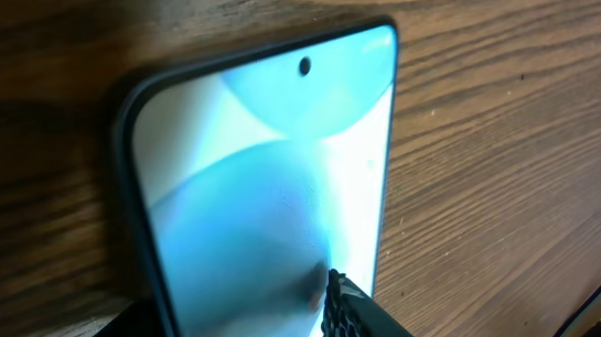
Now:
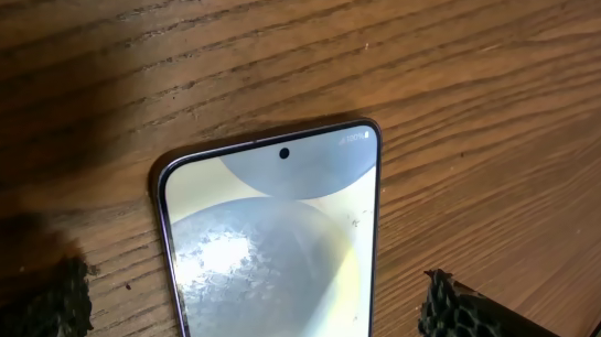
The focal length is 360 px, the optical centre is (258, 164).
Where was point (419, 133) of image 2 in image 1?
[481, 44]
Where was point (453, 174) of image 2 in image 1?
[509, 101]
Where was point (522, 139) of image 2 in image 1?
[586, 64]
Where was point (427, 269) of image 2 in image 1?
[464, 211]
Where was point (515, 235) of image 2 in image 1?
[556, 178]
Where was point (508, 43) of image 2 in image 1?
out of view
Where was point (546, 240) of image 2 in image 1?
[583, 187]
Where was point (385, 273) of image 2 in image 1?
[420, 213]
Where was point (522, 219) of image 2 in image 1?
[566, 161]
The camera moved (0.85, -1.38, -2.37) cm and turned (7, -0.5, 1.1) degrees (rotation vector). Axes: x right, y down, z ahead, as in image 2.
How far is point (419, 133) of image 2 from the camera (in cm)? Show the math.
In image 1: (481, 44)
Lens distortion: small
Without the rotation = (481, 44) rotated by (-7, 0.5, -1.1) degrees = (476, 87)
Shift in x = 476 - 419 = 57 px
Pixels from centre = 476 - 258 = 218 px
Depth = (focal length * move right - pixels from centre * move ahead) / shift = (360 * 0.85 - 218 * (-2.37)) / 57 = (306 - (-516.66)) / 57 = 822.66 / 57 = 14.4 cm
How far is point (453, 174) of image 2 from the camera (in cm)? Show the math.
In image 1: (509, 101)
Lens distortion: small
Without the rotation = (509, 101) rotated by (-7, 0.5, -1.1) degrees = (509, 141)
Shift in x = 509 - 453 = 56 px
Pixels from centre = 509 - 258 = 251 px
Depth = (focal length * move right - pixels from centre * move ahead) / shift = (360 * 0.85 - 251 * (-2.37)) / 56 = (306 - (-594.87)) / 56 = 900.87 / 56 = 16.1 cm
